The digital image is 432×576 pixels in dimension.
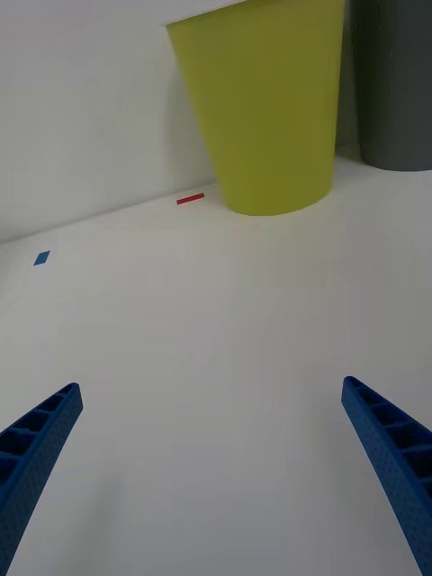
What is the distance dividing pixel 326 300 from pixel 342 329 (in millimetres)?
40

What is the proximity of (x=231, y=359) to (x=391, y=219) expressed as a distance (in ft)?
0.828

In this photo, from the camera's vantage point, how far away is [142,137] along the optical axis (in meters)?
0.542

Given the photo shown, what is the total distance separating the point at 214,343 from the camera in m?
0.309

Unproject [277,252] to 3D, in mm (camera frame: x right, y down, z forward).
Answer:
(70, -42, 395)

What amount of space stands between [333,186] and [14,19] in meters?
0.459

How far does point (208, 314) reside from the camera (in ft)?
1.120

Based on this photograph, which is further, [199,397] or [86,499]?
[199,397]

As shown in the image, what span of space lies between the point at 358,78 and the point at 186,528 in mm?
539

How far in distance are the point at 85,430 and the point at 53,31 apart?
0.484 meters

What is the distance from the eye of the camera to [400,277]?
1.039ft

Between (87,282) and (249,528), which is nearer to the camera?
(249,528)

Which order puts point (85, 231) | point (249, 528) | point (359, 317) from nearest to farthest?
1. point (249, 528)
2. point (359, 317)
3. point (85, 231)

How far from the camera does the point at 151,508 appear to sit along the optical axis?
0.213m

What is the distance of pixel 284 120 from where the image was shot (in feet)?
1.271

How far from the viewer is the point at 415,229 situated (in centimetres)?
36.7

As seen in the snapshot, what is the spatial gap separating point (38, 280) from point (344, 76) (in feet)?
1.753

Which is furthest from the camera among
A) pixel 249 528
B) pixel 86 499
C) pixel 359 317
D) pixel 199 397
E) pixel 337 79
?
pixel 337 79

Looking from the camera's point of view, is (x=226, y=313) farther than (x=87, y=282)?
No

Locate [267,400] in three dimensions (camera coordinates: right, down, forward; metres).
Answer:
(0.038, 0.079, 0.252)

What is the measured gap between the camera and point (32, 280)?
1.602 ft

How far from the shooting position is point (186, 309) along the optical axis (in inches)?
13.99

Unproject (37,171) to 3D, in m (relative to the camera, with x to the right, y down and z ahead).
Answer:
(-0.280, -0.187, 0.555)
